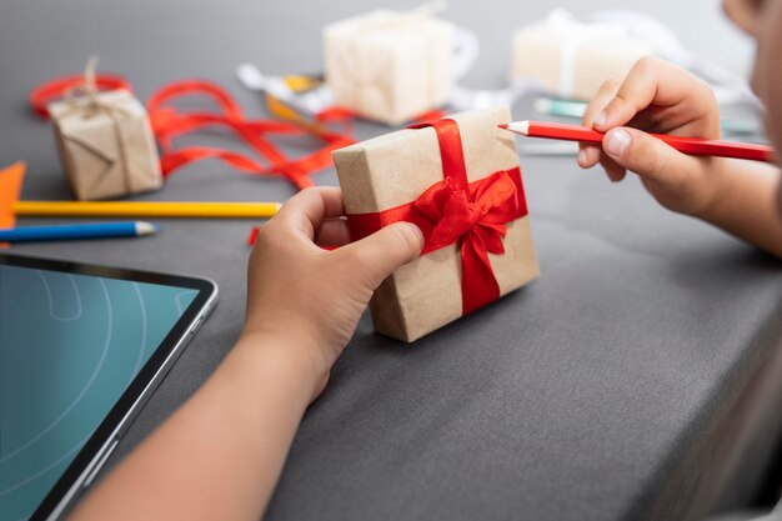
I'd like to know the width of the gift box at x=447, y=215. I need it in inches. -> Approximately 3 inches.
